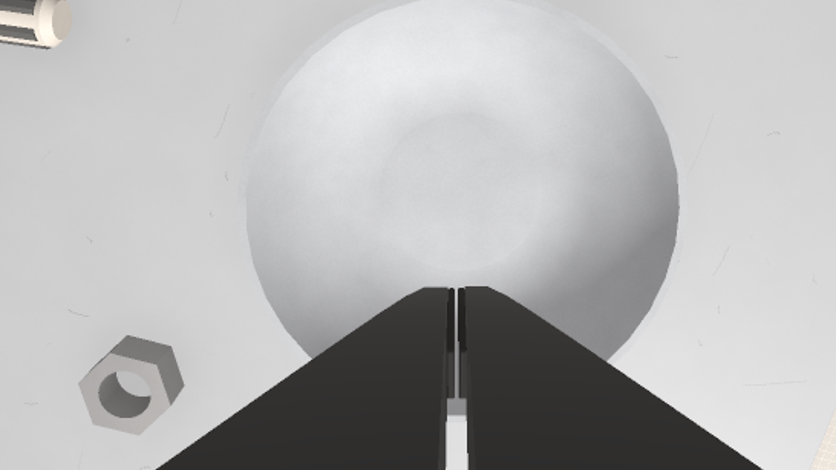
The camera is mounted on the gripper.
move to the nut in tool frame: Left 13.8 centimetres; down 9.2 centimetres; forward 13.2 centimetres
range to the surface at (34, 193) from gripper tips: 21.7 centimetres
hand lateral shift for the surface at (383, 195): Left 2.9 centimetres
